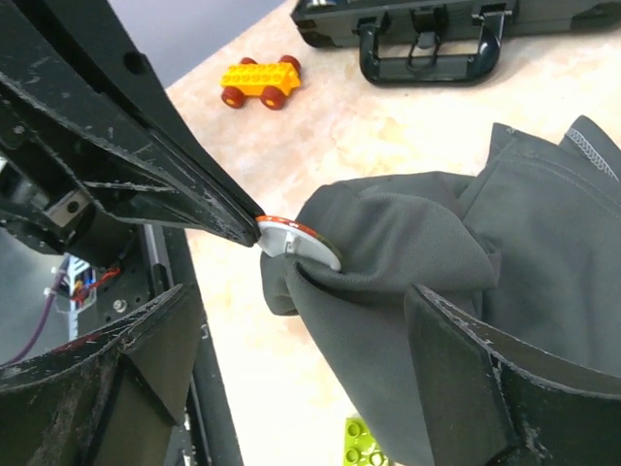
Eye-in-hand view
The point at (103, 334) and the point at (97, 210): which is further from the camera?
The point at (97, 210).
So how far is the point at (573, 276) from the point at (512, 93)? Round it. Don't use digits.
Nineteen centimetres.
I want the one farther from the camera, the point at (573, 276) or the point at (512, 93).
The point at (512, 93).
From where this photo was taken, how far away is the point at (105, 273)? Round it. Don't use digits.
Forty-seven centimetres.
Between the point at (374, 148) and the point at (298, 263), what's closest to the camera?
The point at (298, 263).
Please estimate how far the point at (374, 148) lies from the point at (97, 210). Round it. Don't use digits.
Twenty-nine centimetres.
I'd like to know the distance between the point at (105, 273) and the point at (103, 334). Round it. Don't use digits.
Forty-two centimetres.
